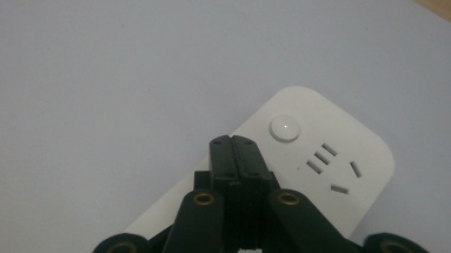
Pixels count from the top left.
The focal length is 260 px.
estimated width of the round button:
0.6 inches
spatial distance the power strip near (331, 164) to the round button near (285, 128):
1.0 inches
